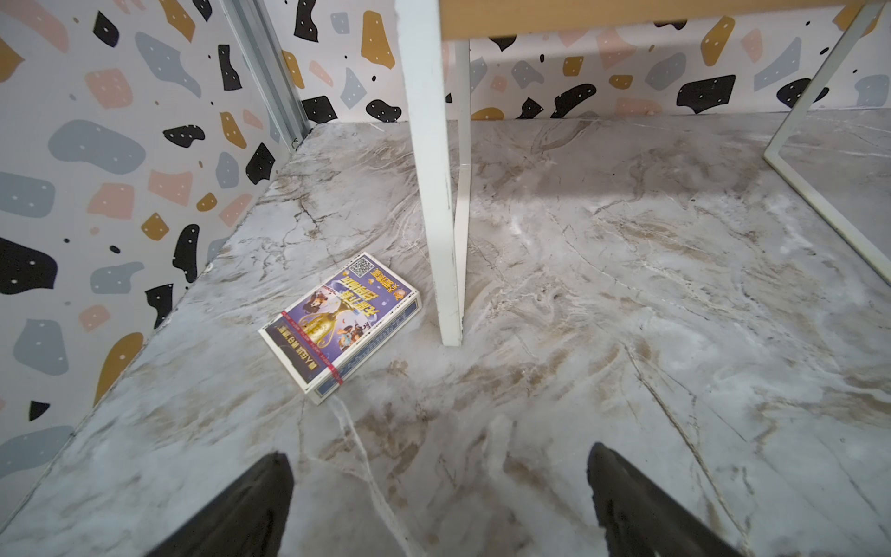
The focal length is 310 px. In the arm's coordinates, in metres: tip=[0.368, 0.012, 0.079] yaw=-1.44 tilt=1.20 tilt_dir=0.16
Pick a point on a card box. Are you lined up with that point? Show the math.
Card box: at (339, 320)
Spot straight below the gripper: (452, 509)
Gap right in the picture ≈ -0.068 m
Gap up in the picture ≈ 0.092 m
Picture right, in the arm's axes = (cos(yaw), sin(yaw)) = (cos(-1.44), sin(-1.44)) = (0.130, -0.991)
Picture up, in the arm's axes = (-sin(yaw), cos(yaw)) = (0.991, 0.130)
Move = gap right · picture right + gap up · picture up = -0.068 · (0.130, -0.991) + 0.092 · (0.991, 0.130) = (0.082, 0.079) m
New position = tip + move = (0.368, 0.012) + (0.082, 0.079) = (0.450, 0.091) m
Distance to move = √(0.082² + 0.079²) = 0.114 m
Lined up (within 0.02 m)? 0.114 ≥ 0.02, so no
